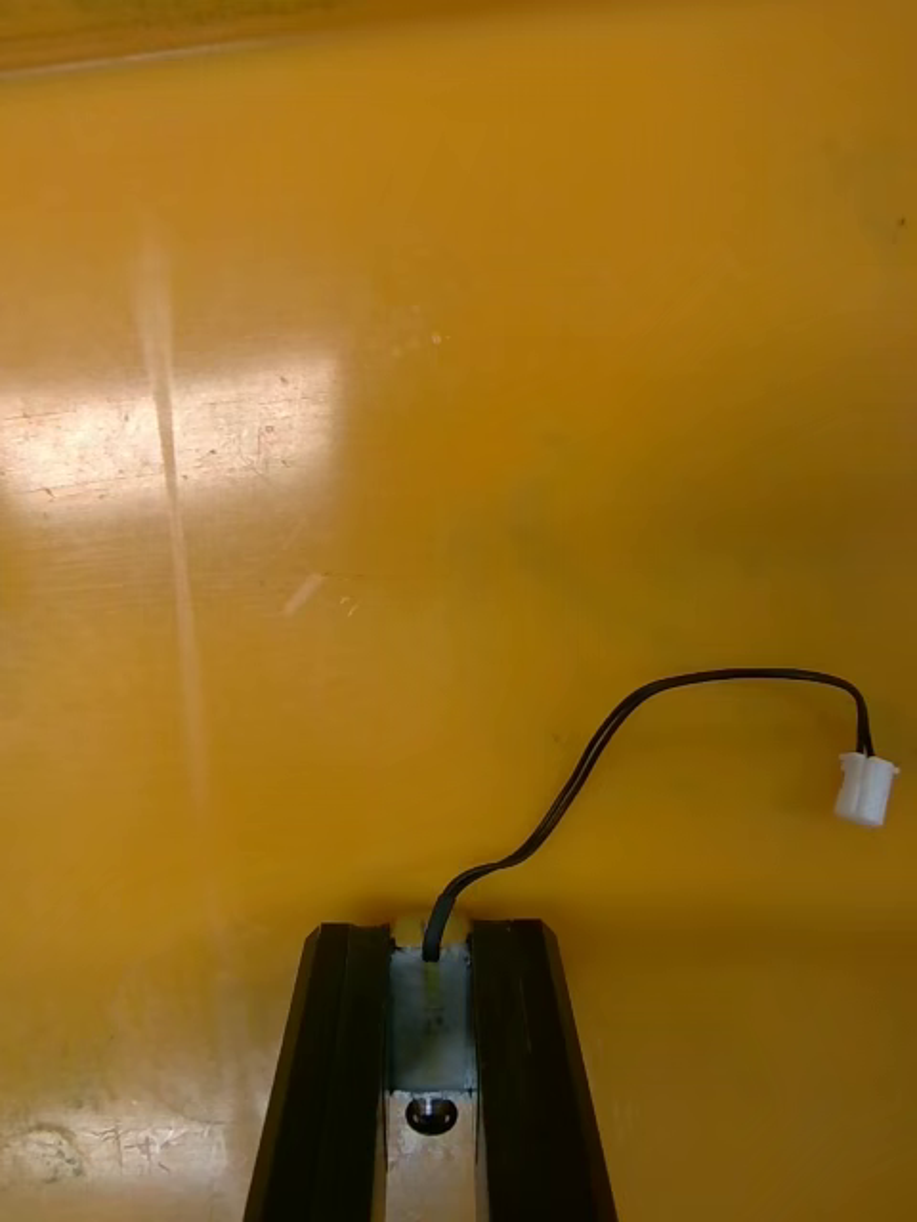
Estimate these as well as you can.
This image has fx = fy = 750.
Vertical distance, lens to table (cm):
10.0
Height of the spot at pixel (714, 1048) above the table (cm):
0.0
